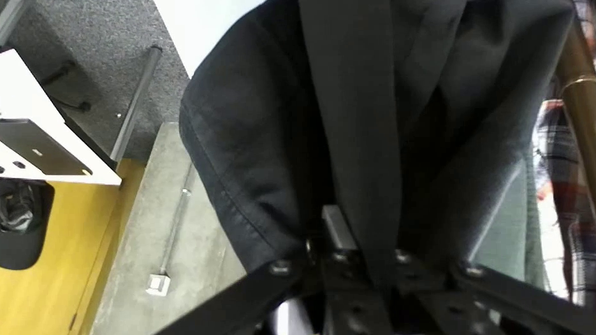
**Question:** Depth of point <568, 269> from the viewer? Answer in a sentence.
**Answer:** The camera is 0.52 meters from point <568, 269>.

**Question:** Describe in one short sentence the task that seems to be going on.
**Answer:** A gripper seems to be handling a piece of dark cloth or clothing.

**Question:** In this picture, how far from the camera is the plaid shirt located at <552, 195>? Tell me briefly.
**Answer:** 0.55 meters, roughly.

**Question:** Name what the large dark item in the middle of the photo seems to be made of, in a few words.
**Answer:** Dark woven fabric

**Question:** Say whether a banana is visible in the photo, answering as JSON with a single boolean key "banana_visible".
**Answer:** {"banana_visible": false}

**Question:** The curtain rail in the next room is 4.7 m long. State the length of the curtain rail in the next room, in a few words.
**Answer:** 4.7 m

